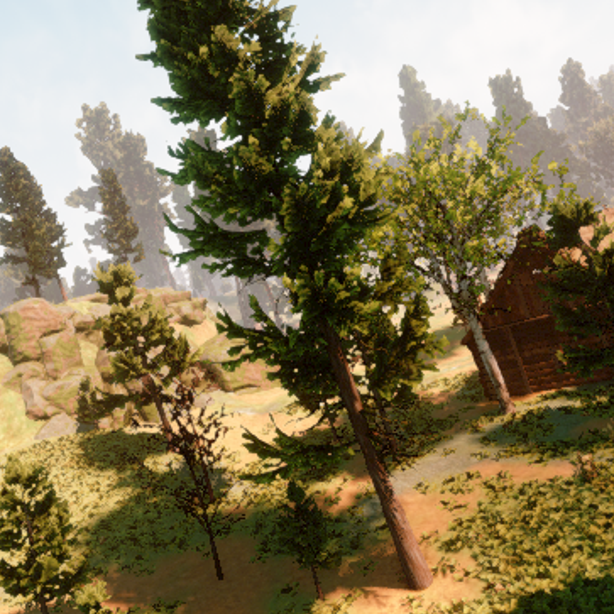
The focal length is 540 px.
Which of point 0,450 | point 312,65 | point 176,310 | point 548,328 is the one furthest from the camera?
point 176,310

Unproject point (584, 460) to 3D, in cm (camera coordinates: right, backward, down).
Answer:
(889, -1843, 486)

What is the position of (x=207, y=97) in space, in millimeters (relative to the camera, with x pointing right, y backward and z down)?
(-2974, -15423, -6241)

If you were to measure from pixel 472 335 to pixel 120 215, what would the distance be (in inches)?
1912

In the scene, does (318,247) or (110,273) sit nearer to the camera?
(318,247)

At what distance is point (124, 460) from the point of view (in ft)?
101

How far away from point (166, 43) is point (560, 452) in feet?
63.9

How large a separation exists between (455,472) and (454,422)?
5778 millimetres

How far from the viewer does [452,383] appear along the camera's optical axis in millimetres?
36352

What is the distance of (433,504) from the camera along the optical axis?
819 inches

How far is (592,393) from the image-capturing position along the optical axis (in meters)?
25.9

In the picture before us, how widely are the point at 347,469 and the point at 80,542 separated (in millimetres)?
12344

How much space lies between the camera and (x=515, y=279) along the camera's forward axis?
1130 inches

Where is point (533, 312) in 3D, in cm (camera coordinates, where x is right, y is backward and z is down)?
(1156, -2871, 9)

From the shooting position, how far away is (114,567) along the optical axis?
22498 mm

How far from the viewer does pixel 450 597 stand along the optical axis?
16169mm

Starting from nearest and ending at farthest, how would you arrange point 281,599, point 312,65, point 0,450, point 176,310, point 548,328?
point 312,65 < point 281,599 < point 548,328 < point 0,450 < point 176,310

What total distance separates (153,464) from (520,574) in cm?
2027

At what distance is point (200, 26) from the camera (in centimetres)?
1535

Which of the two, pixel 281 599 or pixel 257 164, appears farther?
pixel 281 599

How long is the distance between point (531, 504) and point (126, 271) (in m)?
23.0

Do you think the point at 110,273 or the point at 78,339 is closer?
the point at 110,273

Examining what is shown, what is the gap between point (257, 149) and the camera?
46.7 feet
